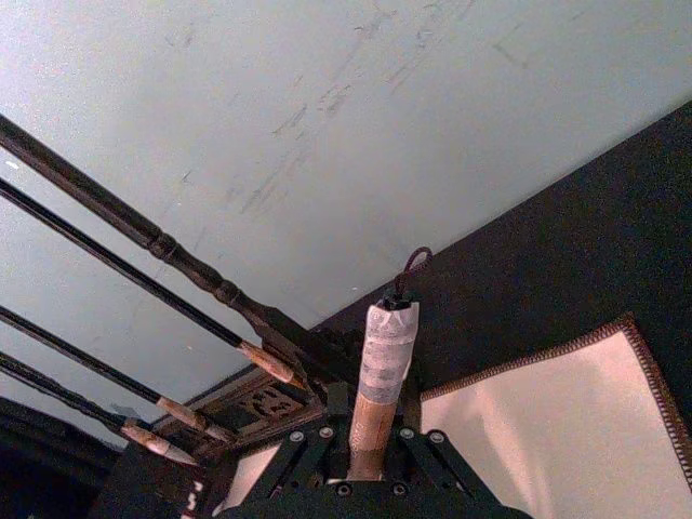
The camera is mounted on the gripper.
Could you estimate how far the surface at column 648, row 351 is from the camera?
206mm
How far away from the viewer does the surface at column 228, row 404 sit?
323mm
Check whether the surface at column 523, row 217 lies at a greater depth than the surface at column 637, row 391. True or false?
True
Estimate the true distance between the surface at column 228, row 404 and the surface at column 568, row 390.
233mm
How far apart, point to point, are the surface at column 523, row 217 and the surface at column 648, row 351?
159mm
What's the depth to the surface at column 568, row 390?
226mm
